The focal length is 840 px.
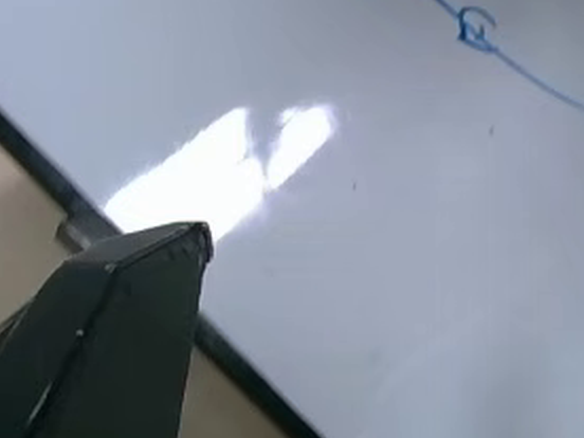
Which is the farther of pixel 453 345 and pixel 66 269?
pixel 453 345

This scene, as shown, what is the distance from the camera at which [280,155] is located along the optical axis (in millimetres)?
214

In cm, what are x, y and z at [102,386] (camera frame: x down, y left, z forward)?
(1.4, 1.5, 7.3)

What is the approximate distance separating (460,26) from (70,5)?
0.115m

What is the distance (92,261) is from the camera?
8.5 cm

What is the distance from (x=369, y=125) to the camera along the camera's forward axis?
0.745 feet

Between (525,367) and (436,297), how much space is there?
0.031m

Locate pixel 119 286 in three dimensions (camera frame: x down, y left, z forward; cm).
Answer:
(0.6, 1.5, 7.9)

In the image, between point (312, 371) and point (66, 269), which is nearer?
point (66, 269)

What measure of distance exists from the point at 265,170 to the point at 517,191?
0.077m

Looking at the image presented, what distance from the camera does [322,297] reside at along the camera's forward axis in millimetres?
203

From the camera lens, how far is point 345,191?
217 millimetres

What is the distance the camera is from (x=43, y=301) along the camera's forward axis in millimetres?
77

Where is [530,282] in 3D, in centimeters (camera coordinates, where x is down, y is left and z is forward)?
(1.8, -6.7, 22.8)

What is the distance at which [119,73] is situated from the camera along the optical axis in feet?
0.675

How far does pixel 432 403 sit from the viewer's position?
0.669 ft

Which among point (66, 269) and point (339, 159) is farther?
point (339, 159)

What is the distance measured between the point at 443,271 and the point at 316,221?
0.123 feet

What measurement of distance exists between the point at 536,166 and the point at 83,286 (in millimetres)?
190

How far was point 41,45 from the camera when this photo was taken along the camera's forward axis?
0.201m

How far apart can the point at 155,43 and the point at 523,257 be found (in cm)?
11.5
